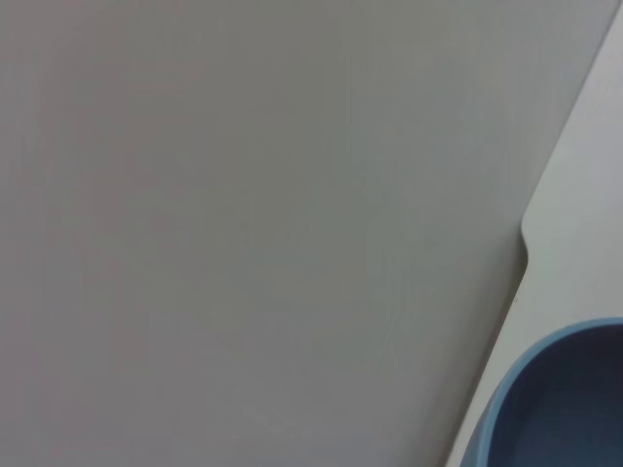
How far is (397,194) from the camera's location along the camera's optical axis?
41.9 cm

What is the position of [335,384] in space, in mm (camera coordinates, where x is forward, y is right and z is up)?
(383, 20, -96)

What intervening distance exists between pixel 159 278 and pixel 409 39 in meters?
0.248

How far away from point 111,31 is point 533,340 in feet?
1.119

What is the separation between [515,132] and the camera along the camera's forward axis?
51.2cm

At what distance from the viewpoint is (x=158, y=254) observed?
1.001 feet

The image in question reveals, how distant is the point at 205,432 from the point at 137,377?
53mm

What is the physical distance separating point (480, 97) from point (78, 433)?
1.235ft

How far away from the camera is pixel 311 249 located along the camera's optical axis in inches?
14.54

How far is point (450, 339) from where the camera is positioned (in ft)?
1.501

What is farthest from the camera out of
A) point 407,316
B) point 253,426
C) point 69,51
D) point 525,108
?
point 525,108

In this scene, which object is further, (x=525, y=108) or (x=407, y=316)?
(x=525, y=108)

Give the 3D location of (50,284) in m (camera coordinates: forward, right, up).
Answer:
(0.273, -0.116, -0.022)

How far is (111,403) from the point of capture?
0.292m

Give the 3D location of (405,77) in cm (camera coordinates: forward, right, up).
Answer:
(42.1, 7.1, 11.2)

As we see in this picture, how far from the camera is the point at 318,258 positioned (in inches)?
14.71

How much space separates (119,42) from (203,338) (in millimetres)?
157

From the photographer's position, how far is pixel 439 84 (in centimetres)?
44.5

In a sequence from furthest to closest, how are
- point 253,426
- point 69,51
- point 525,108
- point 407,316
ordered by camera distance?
point 525,108, point 407,316, point 253,426, point 69,51

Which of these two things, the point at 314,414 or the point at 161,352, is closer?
the point at 161,352

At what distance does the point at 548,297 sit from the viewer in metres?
0.445

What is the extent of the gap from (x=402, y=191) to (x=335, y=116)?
79 mm

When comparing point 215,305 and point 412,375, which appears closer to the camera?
point 215,305
